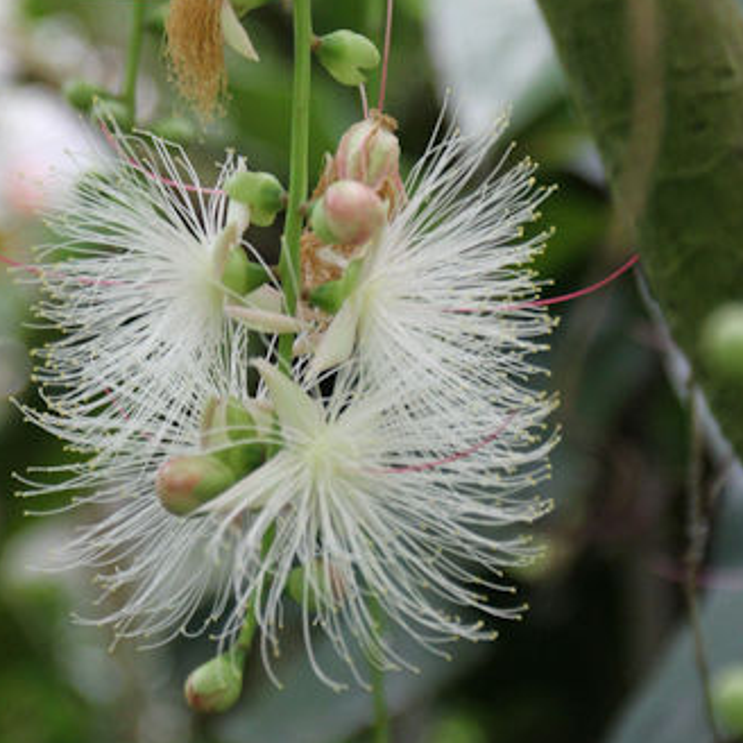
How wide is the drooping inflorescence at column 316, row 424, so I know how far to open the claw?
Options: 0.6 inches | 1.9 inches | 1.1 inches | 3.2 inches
3.2 inches
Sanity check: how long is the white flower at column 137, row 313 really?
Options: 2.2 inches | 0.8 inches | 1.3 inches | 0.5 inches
2.2 inches
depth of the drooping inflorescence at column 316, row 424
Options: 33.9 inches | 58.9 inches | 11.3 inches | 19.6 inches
11.3 inches
